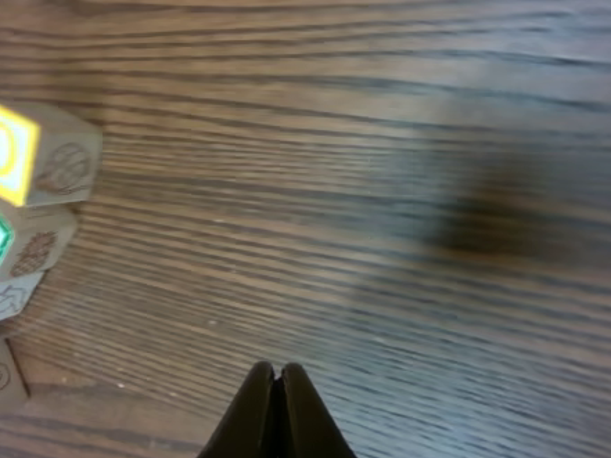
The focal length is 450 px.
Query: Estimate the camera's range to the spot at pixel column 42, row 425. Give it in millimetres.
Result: 203 mm.
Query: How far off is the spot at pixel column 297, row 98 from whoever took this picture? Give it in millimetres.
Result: 139 mm.
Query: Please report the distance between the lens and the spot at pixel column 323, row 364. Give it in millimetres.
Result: 149 mm.
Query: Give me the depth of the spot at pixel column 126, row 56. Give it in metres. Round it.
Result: 0.16 m.
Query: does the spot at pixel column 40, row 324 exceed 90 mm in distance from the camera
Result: Yes.
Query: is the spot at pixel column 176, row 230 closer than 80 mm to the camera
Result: No.
